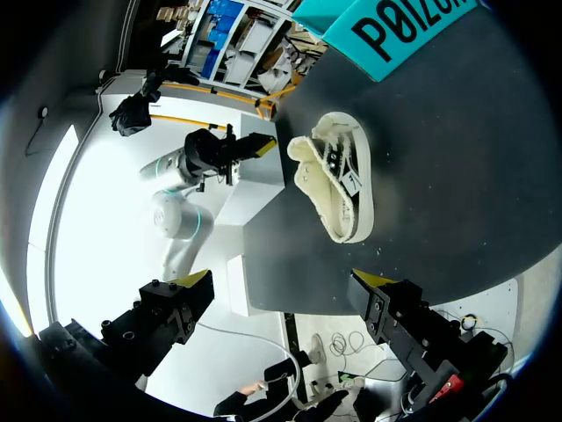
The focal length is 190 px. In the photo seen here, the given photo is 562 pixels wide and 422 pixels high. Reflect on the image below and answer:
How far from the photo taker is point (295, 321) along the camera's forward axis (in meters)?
1.591

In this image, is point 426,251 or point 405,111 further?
point 405,111

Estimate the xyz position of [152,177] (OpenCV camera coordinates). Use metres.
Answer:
(-0.330, -0.081, 0.384)

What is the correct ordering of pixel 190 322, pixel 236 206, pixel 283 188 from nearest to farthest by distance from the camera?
pixel 190 322
pixel 283 188
pixel 236 206

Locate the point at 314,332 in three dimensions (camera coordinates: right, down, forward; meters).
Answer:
(0.286, 1.083, 1.345)

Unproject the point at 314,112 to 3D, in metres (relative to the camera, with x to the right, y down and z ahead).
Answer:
(0.089, -0.263, 0.451)

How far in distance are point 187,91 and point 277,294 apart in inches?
95.34

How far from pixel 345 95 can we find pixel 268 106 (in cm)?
200.4

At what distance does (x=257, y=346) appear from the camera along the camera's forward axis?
1.382m

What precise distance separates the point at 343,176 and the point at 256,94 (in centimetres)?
249.0

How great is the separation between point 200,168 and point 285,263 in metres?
0.338

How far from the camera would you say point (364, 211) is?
281 millimetres

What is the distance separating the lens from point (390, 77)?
0.803 ft

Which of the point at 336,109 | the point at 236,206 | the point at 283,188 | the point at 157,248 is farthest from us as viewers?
the point at 157,248

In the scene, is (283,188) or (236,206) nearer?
(283,188)

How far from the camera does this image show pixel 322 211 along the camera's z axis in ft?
1.054

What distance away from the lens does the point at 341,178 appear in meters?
0.275

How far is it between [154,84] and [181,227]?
6.254 feet

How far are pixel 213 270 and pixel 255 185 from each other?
1.262m

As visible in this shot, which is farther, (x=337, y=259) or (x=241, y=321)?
(x=241, y=321)

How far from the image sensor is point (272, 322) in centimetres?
155.9

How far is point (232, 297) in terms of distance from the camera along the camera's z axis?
4.611ft

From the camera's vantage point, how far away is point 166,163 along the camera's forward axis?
0.357m
